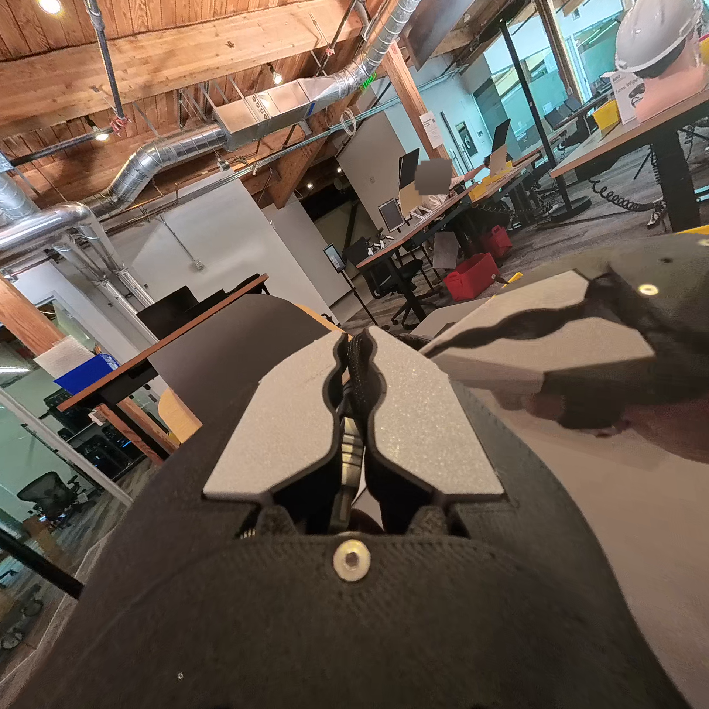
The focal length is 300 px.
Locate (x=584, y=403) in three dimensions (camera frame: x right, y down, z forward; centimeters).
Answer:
(10.3, 2.2, 13.3)

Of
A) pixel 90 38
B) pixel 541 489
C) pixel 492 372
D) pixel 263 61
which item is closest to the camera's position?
pixel 541 489

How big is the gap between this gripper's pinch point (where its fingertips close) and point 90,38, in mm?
3915

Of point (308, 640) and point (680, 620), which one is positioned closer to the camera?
point (308, 640)

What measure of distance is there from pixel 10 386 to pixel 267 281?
125.43 inches

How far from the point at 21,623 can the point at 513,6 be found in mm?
6691

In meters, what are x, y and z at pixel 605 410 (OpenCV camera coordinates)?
(0.113, 0.025, 0.134)

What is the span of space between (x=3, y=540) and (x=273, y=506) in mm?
2028

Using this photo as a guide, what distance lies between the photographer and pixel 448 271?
13.848 ft

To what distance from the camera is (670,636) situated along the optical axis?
20.6 centimetres

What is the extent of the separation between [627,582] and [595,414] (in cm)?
21.4

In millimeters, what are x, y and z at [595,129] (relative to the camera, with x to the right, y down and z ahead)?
(3818, -3578, 4721)

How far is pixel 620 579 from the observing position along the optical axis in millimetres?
242

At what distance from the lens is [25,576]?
347.5 cm

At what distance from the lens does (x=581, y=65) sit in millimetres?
4920

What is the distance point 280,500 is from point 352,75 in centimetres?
510.4

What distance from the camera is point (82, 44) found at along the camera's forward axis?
2.344 metres

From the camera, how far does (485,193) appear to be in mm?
3010

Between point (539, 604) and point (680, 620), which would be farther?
point (680, 620)

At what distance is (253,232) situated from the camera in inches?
188.93

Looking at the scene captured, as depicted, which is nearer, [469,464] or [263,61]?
[469,464]

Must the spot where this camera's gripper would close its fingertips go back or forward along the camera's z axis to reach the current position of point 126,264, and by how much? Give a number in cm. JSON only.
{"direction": "forward", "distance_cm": 381.6}

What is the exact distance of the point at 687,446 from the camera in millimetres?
145

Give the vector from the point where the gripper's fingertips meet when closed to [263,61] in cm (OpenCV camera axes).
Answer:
(-94.4, -302.9, 294.3)

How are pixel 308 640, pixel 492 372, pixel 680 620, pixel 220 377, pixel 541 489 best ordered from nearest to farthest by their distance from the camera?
pixel 308 640 → pixel 541 489 → pixel 492 372 → pixel 680 620 → pixel 220 377

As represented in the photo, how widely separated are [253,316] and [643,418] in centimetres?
64.4

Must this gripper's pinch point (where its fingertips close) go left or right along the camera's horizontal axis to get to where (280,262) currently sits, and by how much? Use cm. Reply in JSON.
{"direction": "left", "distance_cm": 123.7}
